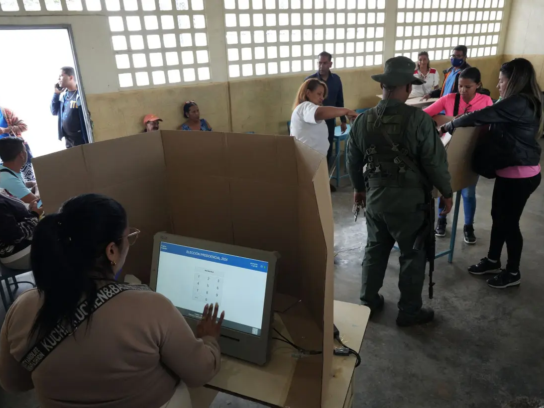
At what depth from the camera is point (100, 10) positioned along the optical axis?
3.53 metres

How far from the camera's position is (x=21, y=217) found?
7.66 ft

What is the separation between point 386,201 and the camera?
203cm

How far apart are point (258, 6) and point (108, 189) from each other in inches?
149

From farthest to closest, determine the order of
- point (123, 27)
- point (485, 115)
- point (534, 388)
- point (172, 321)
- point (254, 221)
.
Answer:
point (123, 27) > point (485, 115) > point (534, 388) > point (254, 221) > point (172, 321)

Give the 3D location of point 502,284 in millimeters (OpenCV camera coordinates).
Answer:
(1547, 543, 2638)

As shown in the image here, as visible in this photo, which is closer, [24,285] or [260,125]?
[24,285]

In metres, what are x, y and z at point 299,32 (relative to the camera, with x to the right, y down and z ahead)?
(0.34, -2.12, 4.82)

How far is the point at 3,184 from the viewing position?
2.45 meters

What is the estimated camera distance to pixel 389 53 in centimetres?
564

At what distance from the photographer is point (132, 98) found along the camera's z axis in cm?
392

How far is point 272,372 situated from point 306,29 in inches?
180

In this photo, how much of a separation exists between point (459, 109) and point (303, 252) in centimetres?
224

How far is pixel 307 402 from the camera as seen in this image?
107 centimetres

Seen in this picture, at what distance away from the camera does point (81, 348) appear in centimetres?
83

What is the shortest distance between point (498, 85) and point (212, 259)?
6.85 feet

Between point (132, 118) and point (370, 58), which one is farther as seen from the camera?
point (370, 58)

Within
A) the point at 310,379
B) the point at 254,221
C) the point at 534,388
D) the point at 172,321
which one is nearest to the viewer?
the point at 172,321

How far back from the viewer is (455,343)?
2.20 metres

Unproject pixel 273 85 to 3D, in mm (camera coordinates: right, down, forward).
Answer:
(19, -1464, 4828)

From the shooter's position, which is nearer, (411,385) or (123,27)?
(411,385)

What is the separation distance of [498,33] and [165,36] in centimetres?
608

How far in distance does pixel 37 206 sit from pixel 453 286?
110 inches
